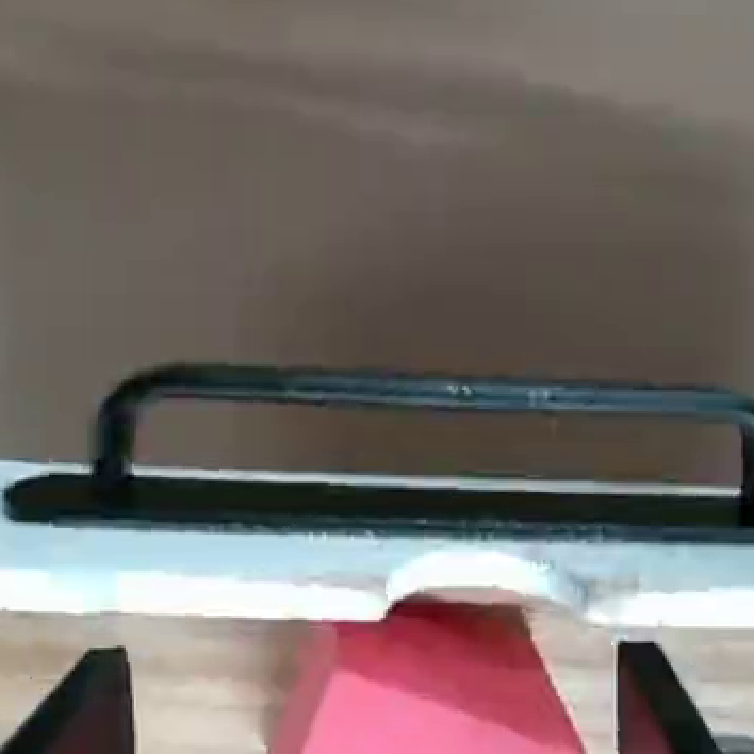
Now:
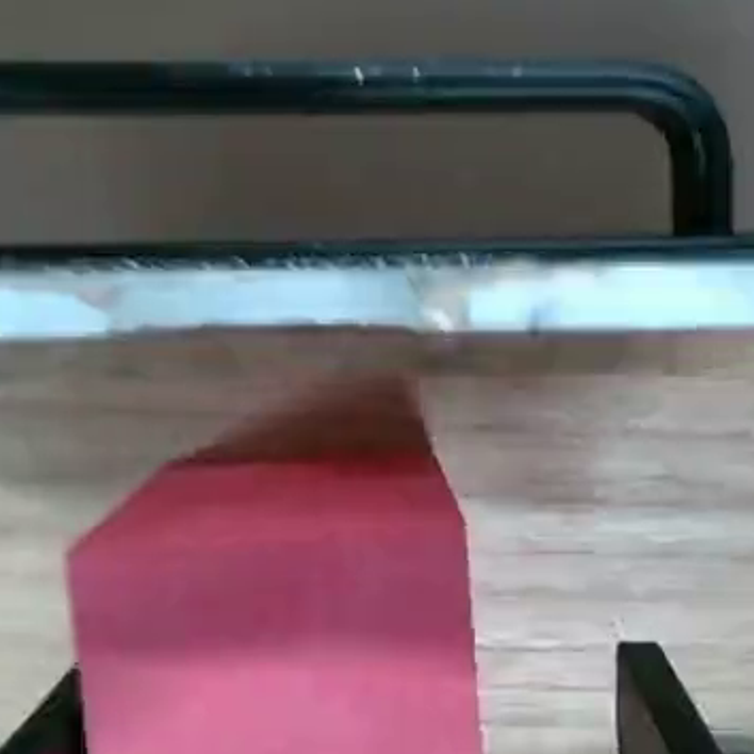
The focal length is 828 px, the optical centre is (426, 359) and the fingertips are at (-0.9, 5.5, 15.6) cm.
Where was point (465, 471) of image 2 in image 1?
[555, 644]
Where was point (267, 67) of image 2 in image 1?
[467, 388]
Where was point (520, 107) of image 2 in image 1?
[650, 415]
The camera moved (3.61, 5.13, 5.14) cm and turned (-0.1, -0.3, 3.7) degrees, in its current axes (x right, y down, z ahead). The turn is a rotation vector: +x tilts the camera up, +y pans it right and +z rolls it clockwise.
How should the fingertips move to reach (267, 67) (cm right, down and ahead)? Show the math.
In image 1: (467, 388)
Lens distortion: small
Without the rotation = (467, 388) rotated by (0.1, 0.3, -3.7) degrees = (473, 384)
Parallax in y = 384 - 67 = 317 px
Pixels from centre = 384 - 359 = 25 px
Depth = (focal length * move down - pixels from centre * move ahead) / parallax = (828 * 5.13 - 25 * 5.14) / 317 = (4247.64 - 128.5) / 317 = 4119.14 / 317 = 13.0 cm
Right of the camera = (x - centre x) * depth / focal length = (267 - 426) * 13.0 / 828 = -2.5 cm
Down from the camera = (y - centre y) * depth / focal length = (67 - 359) * 13.0 / 828 = -4.6 cm
From the fingertips = (right, down, depth) - fingertips = (-2.5, -4.6, 13.0) - (-0.9, 5.5, 15.6) = (-1.6, -10.1, -2.6) cm
Would the fingertips close on that exact spot? no
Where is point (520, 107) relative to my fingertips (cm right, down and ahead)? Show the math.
In image 1: (650, 415)
Lens distortion: small
Without the rotation = (650, 415) rotated by (0.1, 0.3, -3.7) degrees = (658, 399)
Parallax in y = 399 - 107 = 292 px
Pixels from centre = 399 - 359 = 40 px
Depth = (focal length * move down - pixels from centre * move ahead) / parallax = (828 * 5.13 - 40 * 5.14) / 292 = (4247.64 - 205.6) / 292 = 4042.04 / 292 = 13.8 cm
Right of the camera = (x - centre x) * depth / focal length = (520 - 426) * 13.8 / 828 = 1.6 cm
Down from the camera = (y - centre y) * depth / focal length = (107 - 359) * 13.8 / 828 = -4.2 cm
From the fingertips = (right, down, depth) - fingertips = (1.6, -4.2, 13.8) - (-0.9, 5.5, 15.6) = (2.5, -9.7, -1.8) cm
Would the fingertips close on that exact spot? no
